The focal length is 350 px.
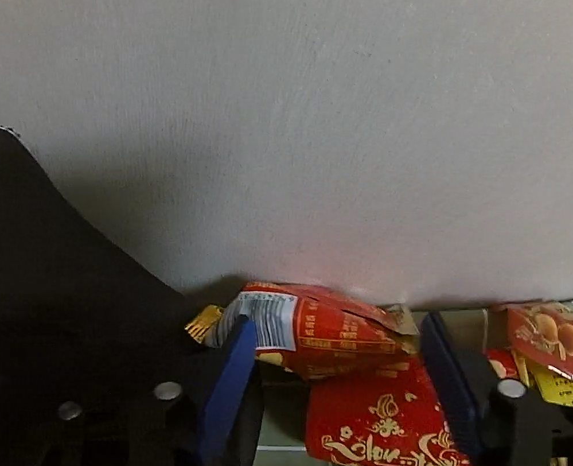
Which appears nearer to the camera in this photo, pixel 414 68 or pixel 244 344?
pixel 414 68

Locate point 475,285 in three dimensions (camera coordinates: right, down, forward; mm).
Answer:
(93, 26, 155)

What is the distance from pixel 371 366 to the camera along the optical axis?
0.120 m

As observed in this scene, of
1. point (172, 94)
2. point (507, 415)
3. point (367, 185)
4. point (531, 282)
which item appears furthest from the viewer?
point (531, 282)

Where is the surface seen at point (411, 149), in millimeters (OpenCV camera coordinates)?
(37, -26, 100)

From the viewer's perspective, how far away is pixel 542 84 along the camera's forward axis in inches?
2.95

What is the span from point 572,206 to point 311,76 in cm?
11.6

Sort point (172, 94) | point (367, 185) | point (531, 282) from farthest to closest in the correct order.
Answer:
1. point (531, 282)
2. point (367, 185)
3. point (172, 94)

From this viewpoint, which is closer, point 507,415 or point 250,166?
point 507,415

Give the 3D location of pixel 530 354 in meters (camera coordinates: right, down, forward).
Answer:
(0.094, 0.048, 0.108)

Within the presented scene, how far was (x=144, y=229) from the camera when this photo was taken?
13.8 cm

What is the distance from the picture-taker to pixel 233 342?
0.100 metres

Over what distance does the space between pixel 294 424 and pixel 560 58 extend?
0.601ft

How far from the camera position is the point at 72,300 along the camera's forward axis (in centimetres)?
9.1

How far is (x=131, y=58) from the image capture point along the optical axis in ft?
0.270

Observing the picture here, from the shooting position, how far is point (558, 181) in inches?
3.97

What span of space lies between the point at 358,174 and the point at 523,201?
6.6 cm

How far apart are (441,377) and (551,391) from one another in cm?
6.5

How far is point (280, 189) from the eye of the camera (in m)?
0.117

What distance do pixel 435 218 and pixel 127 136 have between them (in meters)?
0.112

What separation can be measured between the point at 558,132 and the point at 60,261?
6.28 inches

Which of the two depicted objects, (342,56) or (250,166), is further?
(250,166)

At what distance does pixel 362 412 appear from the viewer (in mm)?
114
